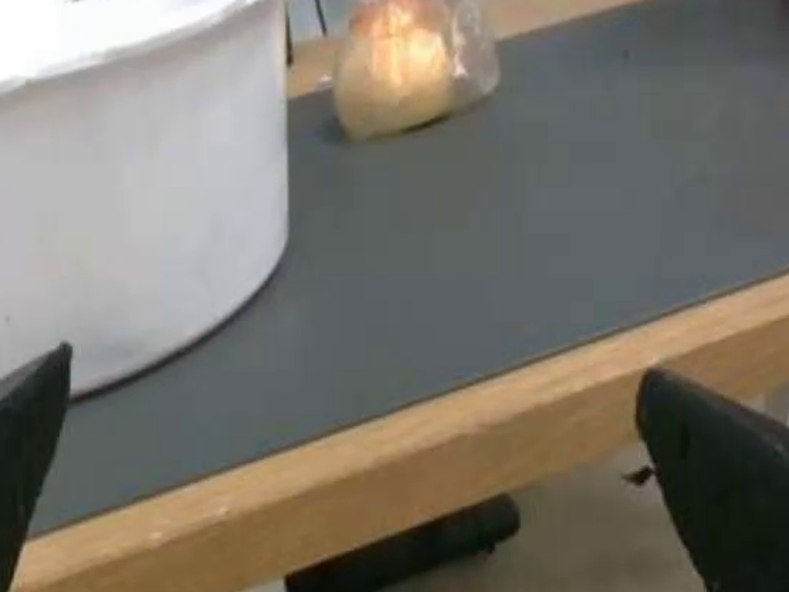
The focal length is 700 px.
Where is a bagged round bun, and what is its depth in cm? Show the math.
Location: (395, 63)
Edge pixels: (336, 67), (453, 60)
Span in pixels = √((453 − 336)² + (67 − 60)²) = 117 px
True span ≈ 7.2 cm
Depth = focal length × true span / span in pixels = 700 × 7.2 / 117 = 43.1 cm
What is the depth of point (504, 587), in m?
1.238
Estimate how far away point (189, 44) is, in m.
0.234
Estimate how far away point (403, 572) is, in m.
1.291
